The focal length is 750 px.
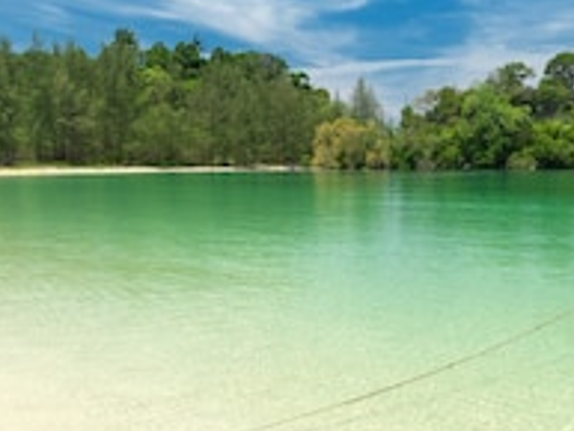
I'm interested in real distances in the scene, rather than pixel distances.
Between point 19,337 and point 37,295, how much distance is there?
9.62ft

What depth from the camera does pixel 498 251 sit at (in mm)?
17745

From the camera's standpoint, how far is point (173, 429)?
20.9 ft

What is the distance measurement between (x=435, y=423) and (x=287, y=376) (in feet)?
6.37

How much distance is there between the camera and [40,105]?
259ft

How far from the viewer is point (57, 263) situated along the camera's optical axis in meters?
16.1

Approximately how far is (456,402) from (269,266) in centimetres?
886

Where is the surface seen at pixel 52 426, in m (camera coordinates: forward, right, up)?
(6.51, -1.83, -1.70)

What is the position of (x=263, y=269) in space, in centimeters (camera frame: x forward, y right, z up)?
(1509, -35, -105)

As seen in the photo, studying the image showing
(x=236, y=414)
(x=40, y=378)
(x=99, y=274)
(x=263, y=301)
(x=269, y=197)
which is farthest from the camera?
(x=269, y=197)

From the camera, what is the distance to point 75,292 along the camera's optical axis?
41.7 ft

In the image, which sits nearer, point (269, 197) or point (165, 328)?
point (165, 328)

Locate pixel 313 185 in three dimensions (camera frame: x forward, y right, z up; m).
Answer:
(52.64, 2.23, 2.08)

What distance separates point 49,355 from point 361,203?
26474 mm

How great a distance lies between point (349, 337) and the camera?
370 inches

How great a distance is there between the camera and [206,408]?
6861 mm

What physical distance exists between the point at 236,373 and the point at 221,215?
20545mm

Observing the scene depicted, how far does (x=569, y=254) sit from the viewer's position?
1716cm

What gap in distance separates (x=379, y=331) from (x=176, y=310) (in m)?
3.07

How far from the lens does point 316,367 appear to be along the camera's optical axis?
8121 millimetres

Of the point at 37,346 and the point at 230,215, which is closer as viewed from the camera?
the point at 37,346

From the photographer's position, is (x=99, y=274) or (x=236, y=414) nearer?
(x=236, y=414)

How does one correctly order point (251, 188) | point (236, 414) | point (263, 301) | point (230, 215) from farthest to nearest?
1. point (251, 188)
2. point (230, 215)
3. point (263, 301)
4. point (236, 414)
